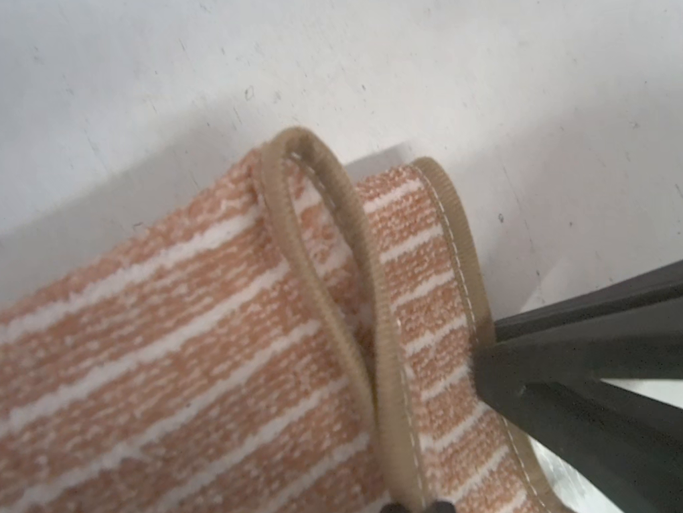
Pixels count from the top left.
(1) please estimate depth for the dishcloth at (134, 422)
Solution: 9.1cm
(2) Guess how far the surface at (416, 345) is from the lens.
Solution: 12.3cm
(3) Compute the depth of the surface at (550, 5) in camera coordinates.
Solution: 17.3cm
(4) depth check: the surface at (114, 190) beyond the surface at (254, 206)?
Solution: yep
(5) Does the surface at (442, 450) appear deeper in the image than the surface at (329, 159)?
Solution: yep
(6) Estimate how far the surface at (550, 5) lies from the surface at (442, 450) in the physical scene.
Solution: 16.1cm
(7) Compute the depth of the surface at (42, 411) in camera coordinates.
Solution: 8.8cm
